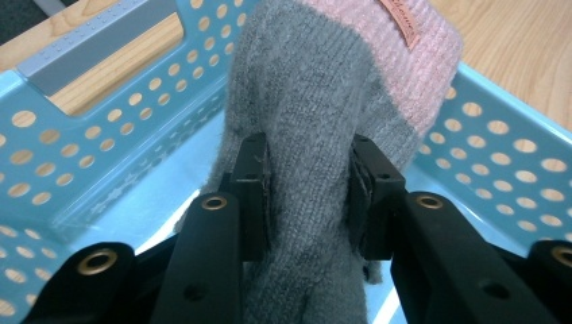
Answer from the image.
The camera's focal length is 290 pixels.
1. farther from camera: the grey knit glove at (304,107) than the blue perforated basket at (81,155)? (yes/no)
no
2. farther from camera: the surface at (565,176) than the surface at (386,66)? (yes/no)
yes
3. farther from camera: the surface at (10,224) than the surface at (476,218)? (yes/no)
no
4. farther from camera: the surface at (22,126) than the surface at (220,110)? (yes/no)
no
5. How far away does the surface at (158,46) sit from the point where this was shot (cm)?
about 24.1 cm
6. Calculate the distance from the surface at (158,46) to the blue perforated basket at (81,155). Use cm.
about 11.5 cm
